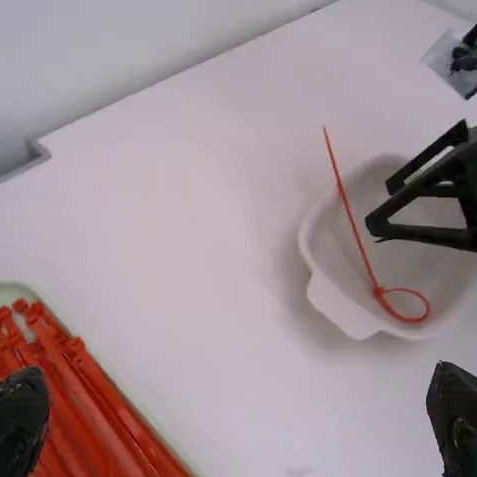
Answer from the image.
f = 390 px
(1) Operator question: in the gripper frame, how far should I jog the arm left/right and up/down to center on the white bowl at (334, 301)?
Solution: right 72 mm and down 95 mm
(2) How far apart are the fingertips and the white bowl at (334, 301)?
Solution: 211 mm
